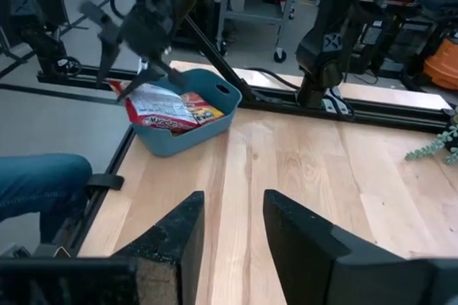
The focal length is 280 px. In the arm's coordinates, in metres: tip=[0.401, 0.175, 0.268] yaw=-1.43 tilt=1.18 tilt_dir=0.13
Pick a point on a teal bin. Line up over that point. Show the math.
Teal bin: at (214, 119)
Going straight down, the gripper lands: below the picture
Gap right in the picture ≈ 0.008 m
Gap up in the picture ≈ 0.354 m
Picture right, in the arm's axes = (cos(yaw), sin(yaw)) = (cos(-1.43), sin(-1.43)) = (0.140, -0.990)
Picture up, in the arm's axes = (-sin(yaw), cos(yaw)) = (0.990, 0.140)
Move = gap right · picture right + gap up · picture up = 0.008 · (0.140, -0.990) + 0.354 · (0.990, 0.140) = (0.352, 0.042) m
New position = tip + move = (0.401, 0.175) + (0.352, 0.042) = (0.753, 0.217) m
Distance to move = √(0.352² + 0.042²) = 0.354 m
Lined up to begin with (within 0.02 m)? 0.354 ≥ 0.02, so no
